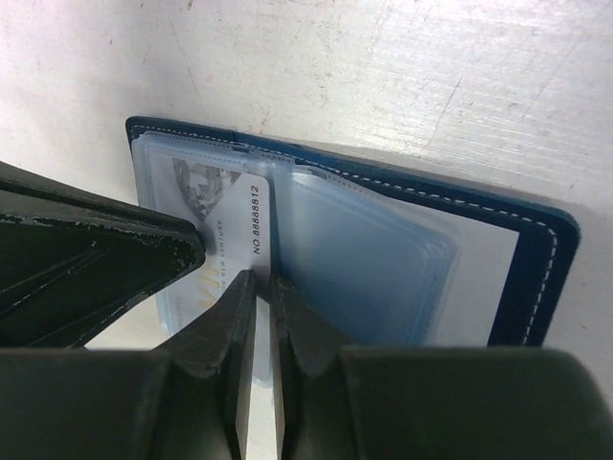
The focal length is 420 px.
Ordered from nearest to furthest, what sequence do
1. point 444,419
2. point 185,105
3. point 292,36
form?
point 444,419 → point 292,36 → point 185,105

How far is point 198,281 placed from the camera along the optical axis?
0.165m

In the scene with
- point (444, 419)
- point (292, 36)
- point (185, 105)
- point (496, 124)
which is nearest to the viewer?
point (444, 419)

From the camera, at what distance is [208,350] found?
7.7cm

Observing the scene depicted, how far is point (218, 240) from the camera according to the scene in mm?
150

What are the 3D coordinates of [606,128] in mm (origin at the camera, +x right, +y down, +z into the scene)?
(58, -20, 85)

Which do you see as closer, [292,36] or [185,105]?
[292,36]

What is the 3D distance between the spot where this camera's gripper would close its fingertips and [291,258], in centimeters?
1.5

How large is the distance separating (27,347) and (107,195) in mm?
107

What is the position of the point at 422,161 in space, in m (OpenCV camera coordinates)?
(0.029, -0.017, 0.108)

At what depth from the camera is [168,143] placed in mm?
152

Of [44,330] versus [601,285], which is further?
[44,330]

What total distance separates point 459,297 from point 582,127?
0.159ft

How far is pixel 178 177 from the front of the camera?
151 mm

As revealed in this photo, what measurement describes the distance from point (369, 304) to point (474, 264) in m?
0.034

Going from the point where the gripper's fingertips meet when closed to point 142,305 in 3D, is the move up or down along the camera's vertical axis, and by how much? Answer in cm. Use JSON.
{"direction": "down", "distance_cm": 2.6}

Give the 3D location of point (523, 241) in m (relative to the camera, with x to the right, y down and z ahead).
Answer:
(0.050, 0.003, 0.100)

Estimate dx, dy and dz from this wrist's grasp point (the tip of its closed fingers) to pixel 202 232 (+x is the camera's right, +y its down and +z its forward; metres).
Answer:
(-0.023, -0.017, 0.004)

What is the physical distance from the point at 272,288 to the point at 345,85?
2.42 inches

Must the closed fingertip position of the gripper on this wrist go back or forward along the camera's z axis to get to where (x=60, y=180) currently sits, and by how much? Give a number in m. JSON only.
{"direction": "forward", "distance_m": 0.090}

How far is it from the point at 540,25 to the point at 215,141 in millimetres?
101

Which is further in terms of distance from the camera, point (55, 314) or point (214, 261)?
point (214, 261)

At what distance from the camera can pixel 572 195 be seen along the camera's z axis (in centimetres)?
9.3

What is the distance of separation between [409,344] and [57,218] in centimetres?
11.0

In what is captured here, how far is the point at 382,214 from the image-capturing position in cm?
11.7

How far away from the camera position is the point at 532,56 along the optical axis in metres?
0.087

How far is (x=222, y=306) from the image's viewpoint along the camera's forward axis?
4.11 inches
